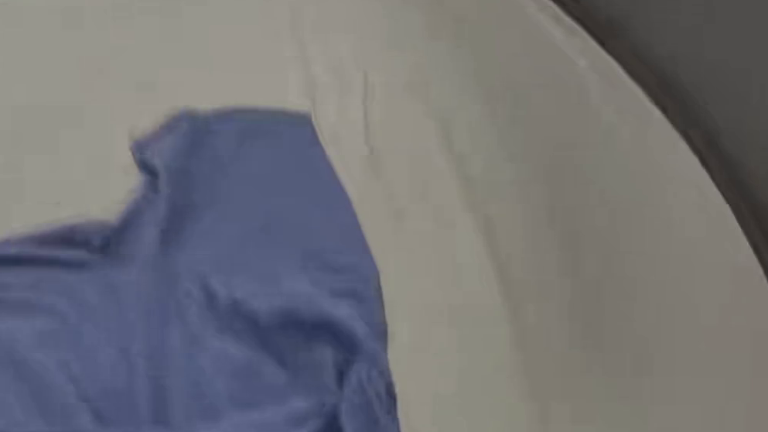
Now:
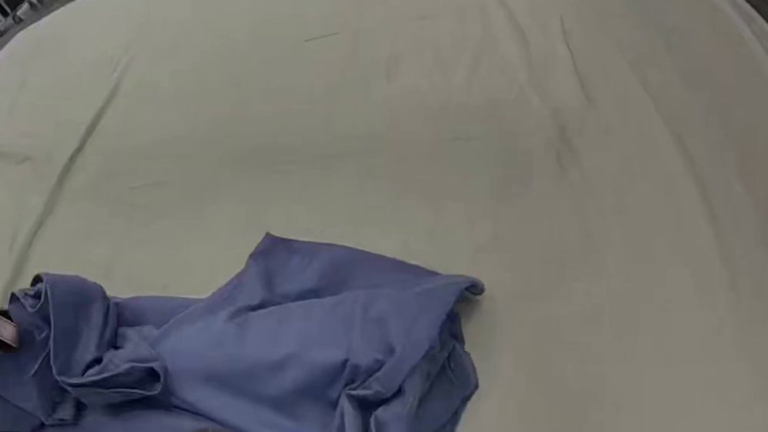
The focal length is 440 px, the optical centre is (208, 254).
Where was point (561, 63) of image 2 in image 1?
[353, 131]
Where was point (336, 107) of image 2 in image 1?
[99, 187]
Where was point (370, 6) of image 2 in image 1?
[166, 65]
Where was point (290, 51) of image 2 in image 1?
[74, 117]
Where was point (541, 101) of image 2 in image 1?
[319, 179]
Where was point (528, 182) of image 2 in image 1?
[284, 280]
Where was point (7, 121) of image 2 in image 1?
out of view
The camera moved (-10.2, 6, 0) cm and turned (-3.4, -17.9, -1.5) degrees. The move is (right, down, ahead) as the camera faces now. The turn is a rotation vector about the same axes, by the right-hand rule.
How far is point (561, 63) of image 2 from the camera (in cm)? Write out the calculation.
Same point in image 1: (353, 131)
Lens distortion: too large to triangulate
Depth by eye ≈ 32.0 cm
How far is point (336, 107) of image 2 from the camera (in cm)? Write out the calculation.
Same point in image 1: (99, 187)
Lens distortion: too large to triangulate
Depth by eye ≈ 42.0 cm
